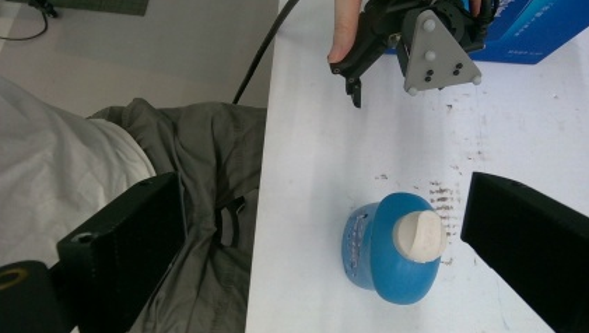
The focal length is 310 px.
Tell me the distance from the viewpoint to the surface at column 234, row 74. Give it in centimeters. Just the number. 117
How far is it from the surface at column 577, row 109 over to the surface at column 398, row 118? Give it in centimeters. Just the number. 26
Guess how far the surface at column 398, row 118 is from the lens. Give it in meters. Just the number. 0.43
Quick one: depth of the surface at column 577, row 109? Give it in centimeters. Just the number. 43
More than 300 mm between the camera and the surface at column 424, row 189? Yep
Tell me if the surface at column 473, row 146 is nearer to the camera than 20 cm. Nope
